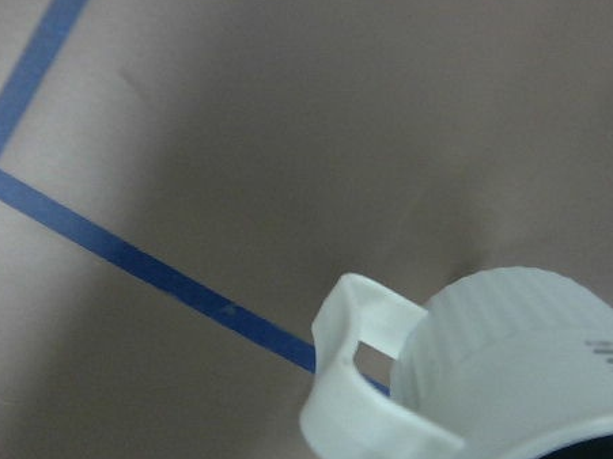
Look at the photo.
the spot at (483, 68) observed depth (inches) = 8.8
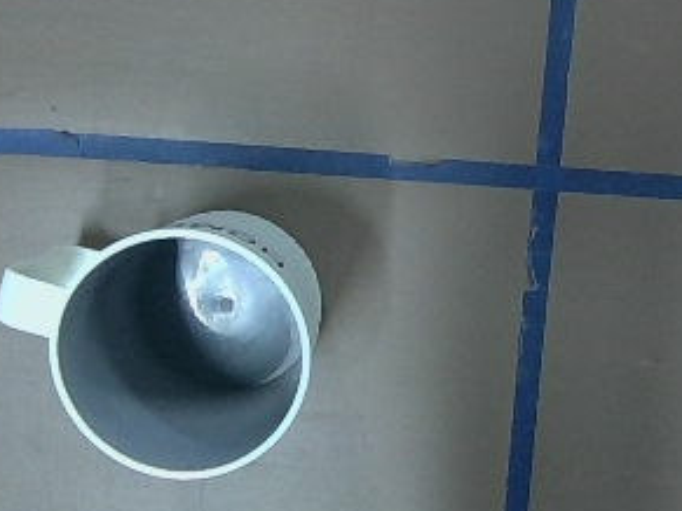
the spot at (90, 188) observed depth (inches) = 17.5
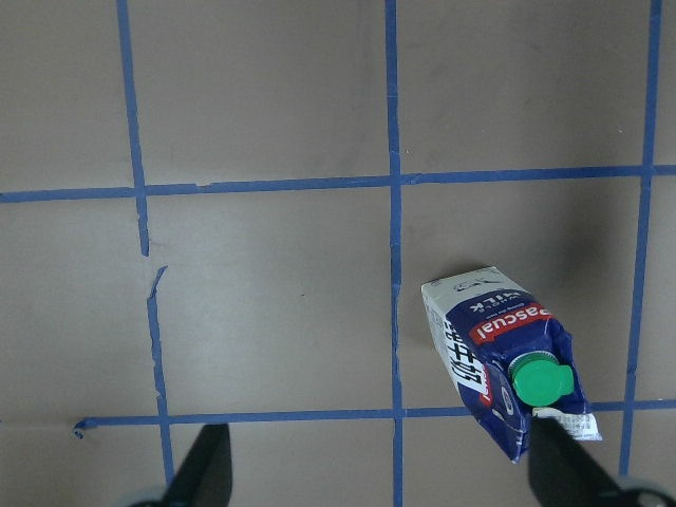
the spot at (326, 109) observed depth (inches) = 17.9
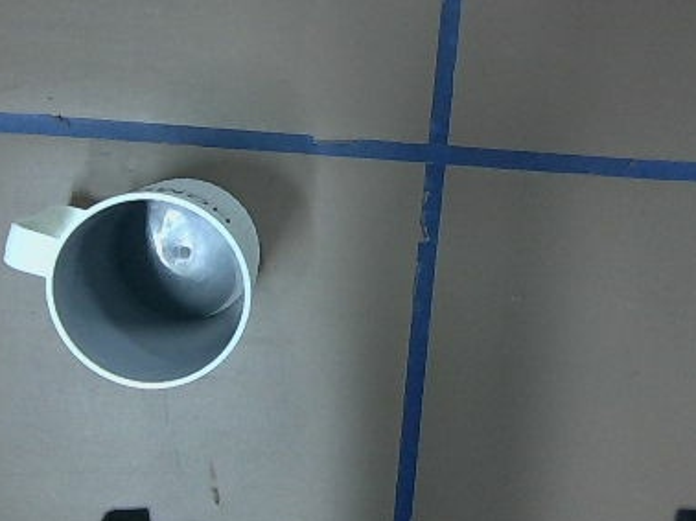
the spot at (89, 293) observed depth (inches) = 15.5
